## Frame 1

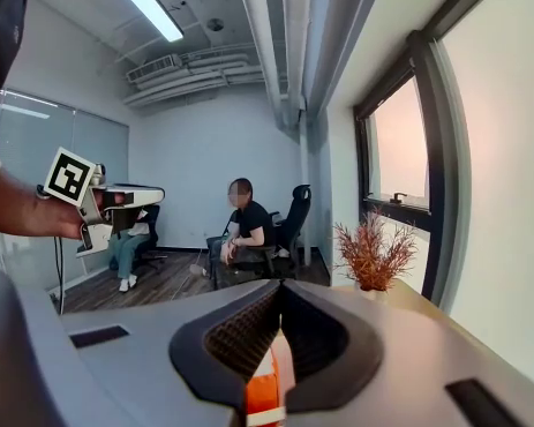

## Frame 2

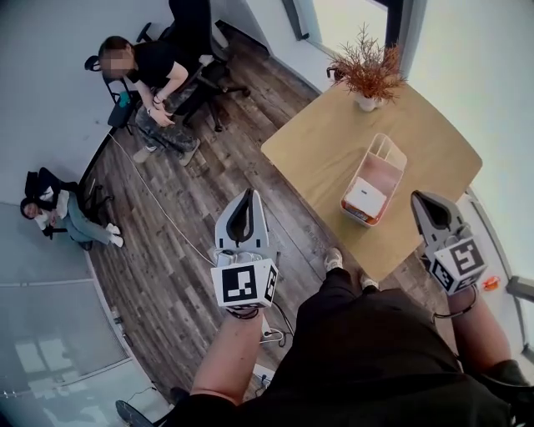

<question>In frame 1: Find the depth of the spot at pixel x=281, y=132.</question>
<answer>Around 248 cm.</answer>
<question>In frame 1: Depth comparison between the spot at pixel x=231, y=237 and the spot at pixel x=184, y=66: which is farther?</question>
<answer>The spot at pixel x=184, y=66, I'd say.</answer>
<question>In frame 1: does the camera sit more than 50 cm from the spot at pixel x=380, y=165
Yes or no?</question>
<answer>yes</answer>
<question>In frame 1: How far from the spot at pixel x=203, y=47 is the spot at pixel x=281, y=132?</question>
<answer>184 cm</answer>
